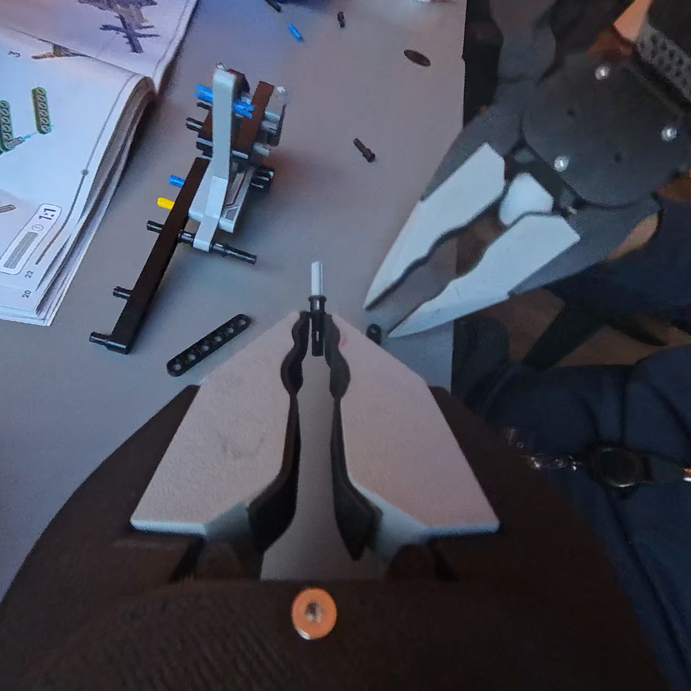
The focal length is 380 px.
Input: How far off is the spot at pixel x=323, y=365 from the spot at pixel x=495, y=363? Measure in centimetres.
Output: 30.6
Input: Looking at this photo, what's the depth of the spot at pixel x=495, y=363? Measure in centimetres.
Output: 44.2
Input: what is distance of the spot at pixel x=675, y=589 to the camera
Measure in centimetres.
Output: 23.8
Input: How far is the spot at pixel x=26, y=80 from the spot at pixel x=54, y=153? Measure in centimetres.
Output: 5.0
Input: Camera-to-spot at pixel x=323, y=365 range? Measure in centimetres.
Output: 19.7
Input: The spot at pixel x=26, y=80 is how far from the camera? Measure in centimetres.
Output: 19.6
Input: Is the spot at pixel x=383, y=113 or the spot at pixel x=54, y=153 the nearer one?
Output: spot at pixel x=54, y=153
